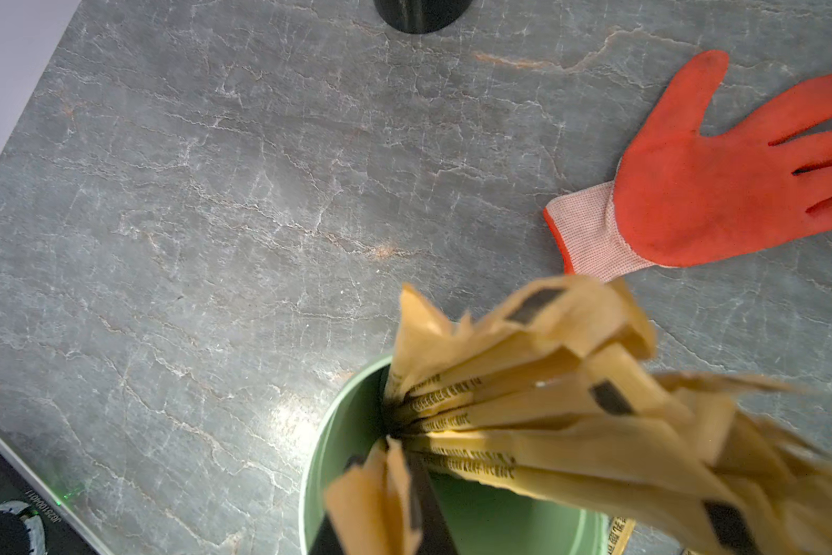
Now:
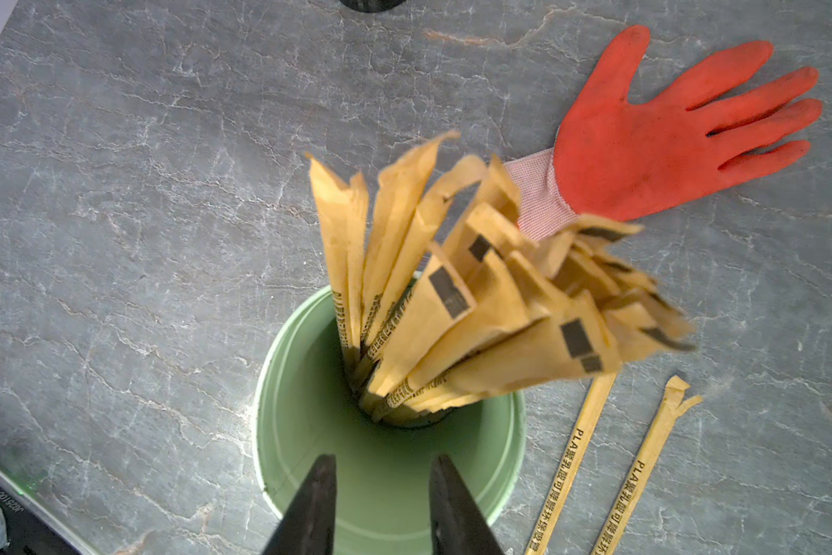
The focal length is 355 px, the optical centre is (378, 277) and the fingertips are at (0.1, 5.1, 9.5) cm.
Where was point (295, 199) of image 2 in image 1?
[334, 226]
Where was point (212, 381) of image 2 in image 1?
[245, 408]
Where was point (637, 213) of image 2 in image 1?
[707, 257]
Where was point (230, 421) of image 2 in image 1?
[262, 450]
